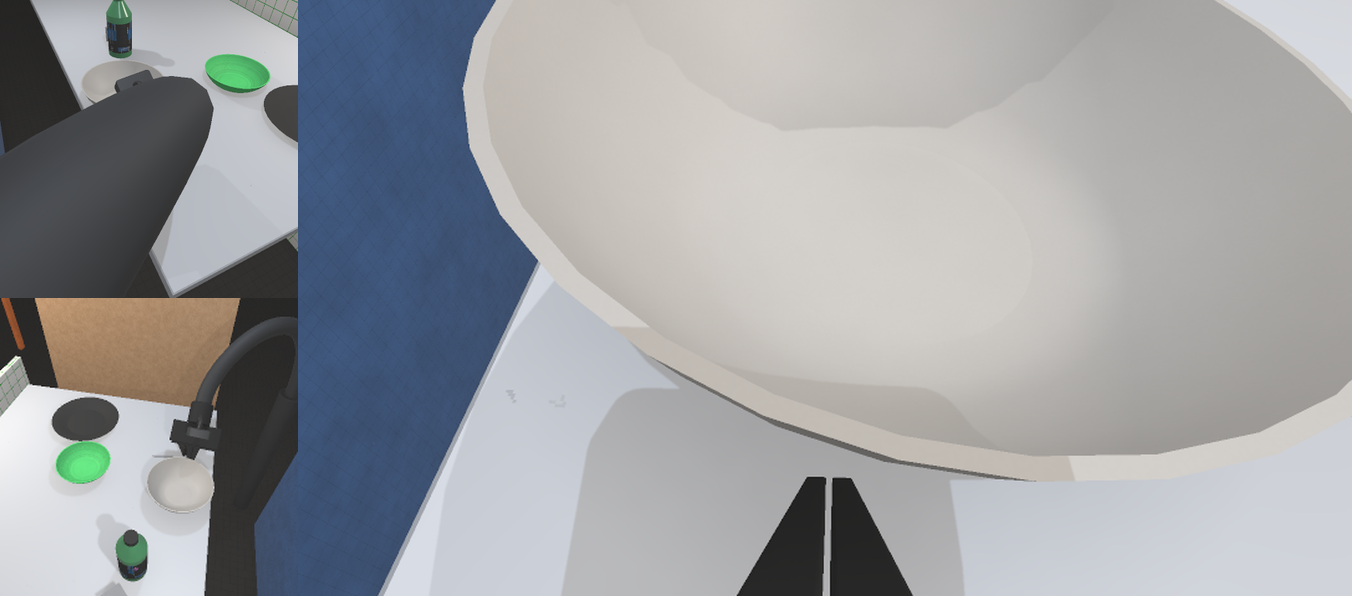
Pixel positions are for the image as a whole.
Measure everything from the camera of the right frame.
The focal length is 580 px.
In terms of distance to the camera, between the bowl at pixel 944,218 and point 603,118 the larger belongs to the bowl at pixel 944,218.
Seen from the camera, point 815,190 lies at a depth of 16.8 centimeters.
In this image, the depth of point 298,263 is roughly 48.6 centimeters.
